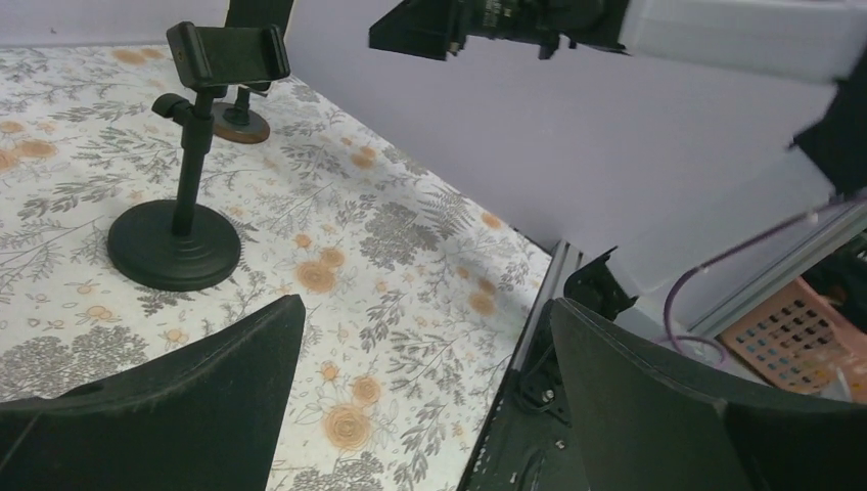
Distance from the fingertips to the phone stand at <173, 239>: 0.354 m.
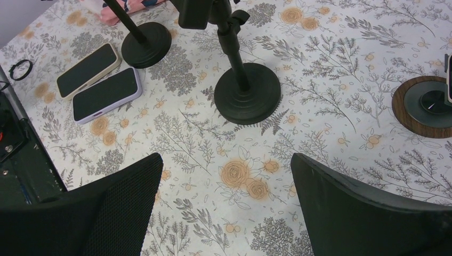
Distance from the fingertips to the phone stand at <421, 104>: 0.316 m.
